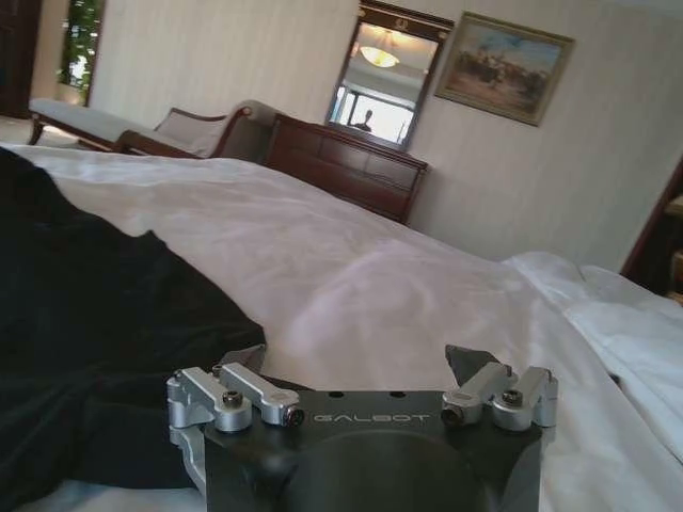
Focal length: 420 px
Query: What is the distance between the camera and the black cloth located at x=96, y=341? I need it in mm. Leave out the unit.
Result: 290
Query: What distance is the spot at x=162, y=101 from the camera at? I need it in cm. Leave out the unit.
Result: 380.3
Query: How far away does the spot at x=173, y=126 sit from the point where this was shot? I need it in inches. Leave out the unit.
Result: 142.1
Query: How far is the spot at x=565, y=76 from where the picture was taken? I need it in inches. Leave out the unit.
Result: 115.1
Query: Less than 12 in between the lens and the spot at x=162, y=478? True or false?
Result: true
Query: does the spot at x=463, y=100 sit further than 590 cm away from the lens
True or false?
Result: false
